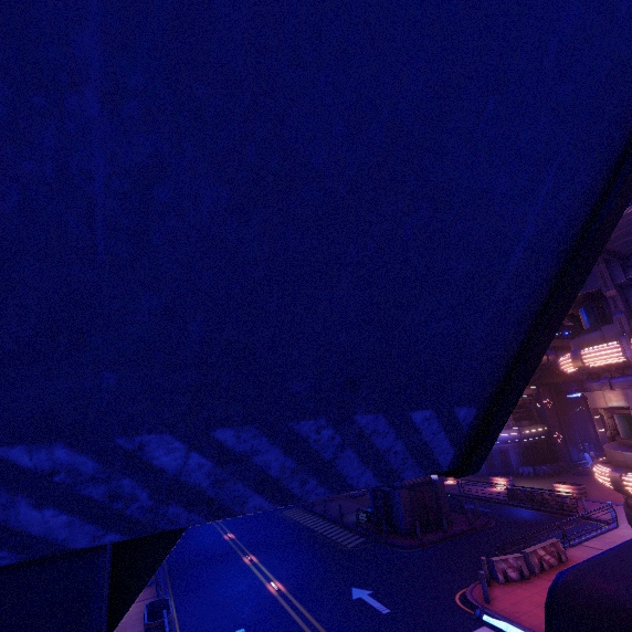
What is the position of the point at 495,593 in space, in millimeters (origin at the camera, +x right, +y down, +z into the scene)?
(7646, 11789, 15361)

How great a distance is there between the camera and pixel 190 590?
19498 mm

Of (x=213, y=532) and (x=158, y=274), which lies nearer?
(x=158, y=274)

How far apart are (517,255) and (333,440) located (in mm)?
1552

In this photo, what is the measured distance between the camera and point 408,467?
2.68 metres

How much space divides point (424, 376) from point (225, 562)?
26.5 meters

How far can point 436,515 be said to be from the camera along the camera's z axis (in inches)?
982

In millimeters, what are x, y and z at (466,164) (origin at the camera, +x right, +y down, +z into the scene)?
(703, -709, 1616)

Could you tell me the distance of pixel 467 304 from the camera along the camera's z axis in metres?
2.07

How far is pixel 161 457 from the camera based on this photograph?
177 cm

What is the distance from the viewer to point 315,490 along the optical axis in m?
2.37

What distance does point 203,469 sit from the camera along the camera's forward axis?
191 centimetres

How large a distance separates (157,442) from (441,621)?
17786 millimetres

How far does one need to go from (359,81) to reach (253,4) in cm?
42

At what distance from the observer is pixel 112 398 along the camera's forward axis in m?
1.52

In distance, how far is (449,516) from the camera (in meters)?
25.1

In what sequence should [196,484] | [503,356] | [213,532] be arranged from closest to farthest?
[196,484], [503,356], [213,532]

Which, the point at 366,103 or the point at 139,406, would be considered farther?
the point at 139,406

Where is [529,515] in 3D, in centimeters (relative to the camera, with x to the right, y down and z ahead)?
(1529, 1420, 2560)

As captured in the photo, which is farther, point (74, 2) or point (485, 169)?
point (485, 169)

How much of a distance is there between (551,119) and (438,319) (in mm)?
1128

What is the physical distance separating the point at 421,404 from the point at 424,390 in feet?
0.40

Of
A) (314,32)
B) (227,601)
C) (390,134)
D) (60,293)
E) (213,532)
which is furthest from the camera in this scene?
(213,532)
